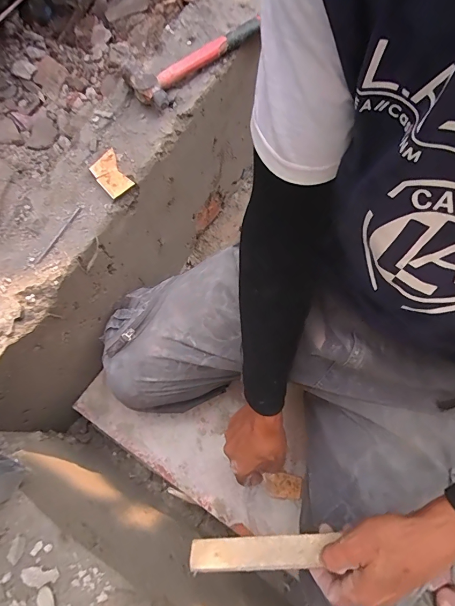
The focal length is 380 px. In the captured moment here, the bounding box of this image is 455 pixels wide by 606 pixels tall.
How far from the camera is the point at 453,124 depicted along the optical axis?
0.196 m

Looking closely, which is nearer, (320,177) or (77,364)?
(320,177)

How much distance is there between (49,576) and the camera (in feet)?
1.271

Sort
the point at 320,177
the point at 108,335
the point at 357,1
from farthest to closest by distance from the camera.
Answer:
the point at 108,335
the point at 320,177
the point at 357,1

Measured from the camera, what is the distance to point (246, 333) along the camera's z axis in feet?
1.457

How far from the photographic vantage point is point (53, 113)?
0.927m

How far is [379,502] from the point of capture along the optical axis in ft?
1.478

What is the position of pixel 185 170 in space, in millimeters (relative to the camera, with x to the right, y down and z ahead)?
(-68, -216, 610)

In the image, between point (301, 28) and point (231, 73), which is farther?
point (231, 73)

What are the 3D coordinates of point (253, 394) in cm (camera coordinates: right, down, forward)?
(3.0, 10.7, 45.2)

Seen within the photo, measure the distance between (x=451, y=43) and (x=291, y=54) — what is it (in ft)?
0.328

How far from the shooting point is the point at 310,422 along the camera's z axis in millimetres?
540

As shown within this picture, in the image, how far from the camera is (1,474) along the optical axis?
0.374 m

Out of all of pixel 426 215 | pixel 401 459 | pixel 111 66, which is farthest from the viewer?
pixel 111 66

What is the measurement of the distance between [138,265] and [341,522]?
0.460 metres

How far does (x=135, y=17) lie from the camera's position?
95.5 cm

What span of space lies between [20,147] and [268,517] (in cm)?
93.0

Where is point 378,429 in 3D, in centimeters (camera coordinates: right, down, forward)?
(18.6, 15.6, 47.5)

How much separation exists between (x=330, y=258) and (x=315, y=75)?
0.693 ft

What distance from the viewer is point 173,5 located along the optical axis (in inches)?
38.45

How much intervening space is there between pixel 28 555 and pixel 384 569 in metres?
0.340

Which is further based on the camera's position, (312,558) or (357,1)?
(312,558)

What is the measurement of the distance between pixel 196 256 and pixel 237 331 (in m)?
0.307
